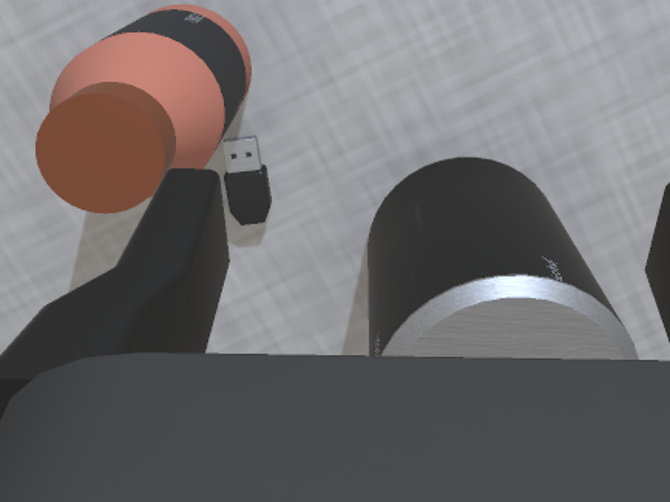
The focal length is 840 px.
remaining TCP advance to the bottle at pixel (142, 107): 0.06 metres
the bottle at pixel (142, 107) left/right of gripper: Left
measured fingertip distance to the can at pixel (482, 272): 0.07 metres
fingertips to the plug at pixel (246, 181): 0.17 metres
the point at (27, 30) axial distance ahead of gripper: 0.15 metres
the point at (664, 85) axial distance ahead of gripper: 0.16 metres
